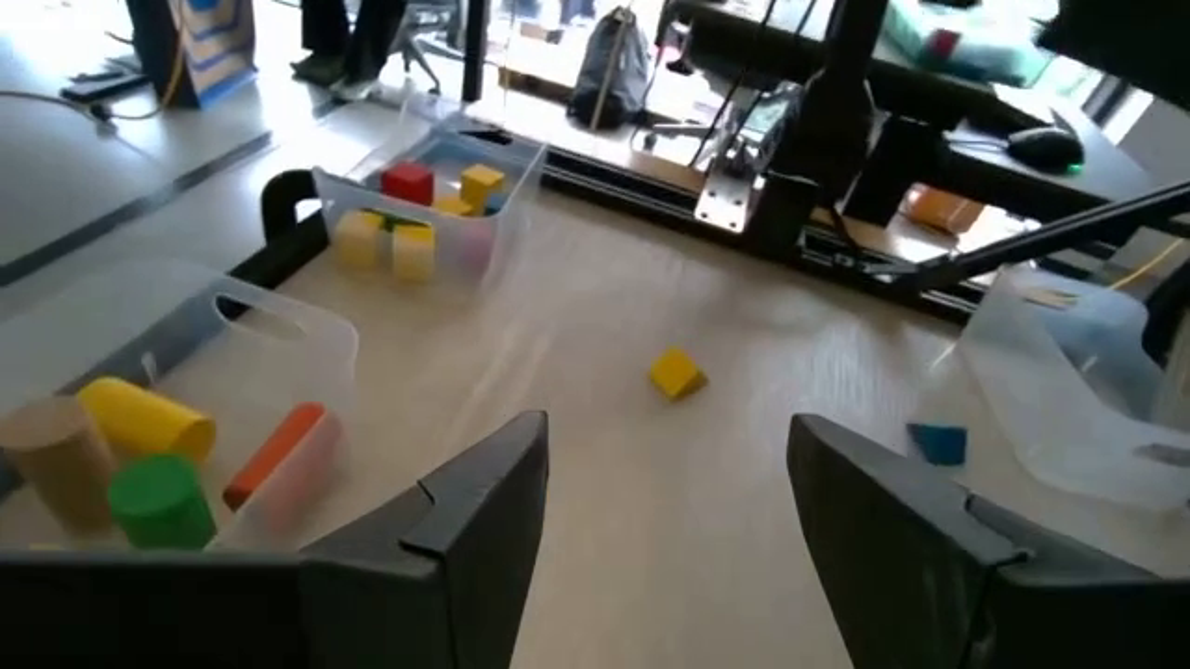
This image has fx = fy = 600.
**How wide is the small yellow cube seen at 677,378, for grasping purposes?
[1] 3.8 cm
[2] 9.4 cm
[3] 6.0 cm**
1

**Figure out whether the yellow cylinder seen at 138,417 or the green cylinder seen at 157,502 is nearer the camera.
[1] the green cylinder
[2] the yellow cylinder**
1

**Which is more close to camera, the small yellow cube seen at 677,378 or the tan cylinder seen at 45,456?
[1] the tan cylinder
[2] the small yellow cube**
1

**Estimate the camera's range to the red block seen at 408,183.
[1] 32.5 cm
[2] 68.1 cm
[3] 47.0 cm
[4] 98.7 cm**
3

